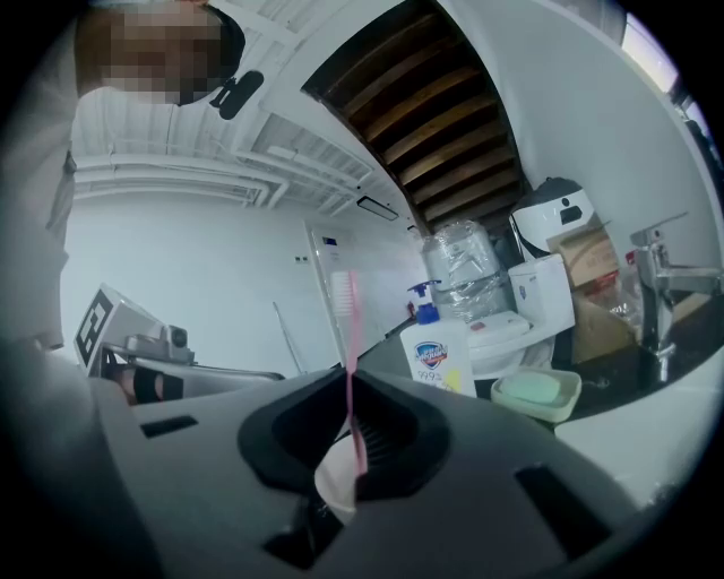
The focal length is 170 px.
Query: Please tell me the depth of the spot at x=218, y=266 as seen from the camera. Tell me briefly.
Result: That's 1.35 meters.
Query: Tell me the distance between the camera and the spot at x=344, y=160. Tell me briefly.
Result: Close to 1.92 meters.
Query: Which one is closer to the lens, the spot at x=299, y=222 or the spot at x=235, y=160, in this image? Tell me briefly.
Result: That's the spot at x=235, y=160.
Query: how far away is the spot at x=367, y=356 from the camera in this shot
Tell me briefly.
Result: 2.41 meters.
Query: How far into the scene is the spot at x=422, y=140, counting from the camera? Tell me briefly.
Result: Roughly 1.16 meters.
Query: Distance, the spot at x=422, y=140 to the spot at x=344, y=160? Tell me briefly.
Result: About 1.12 meters.
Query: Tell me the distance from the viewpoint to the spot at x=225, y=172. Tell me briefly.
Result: Its depth is about 1.22 meters.
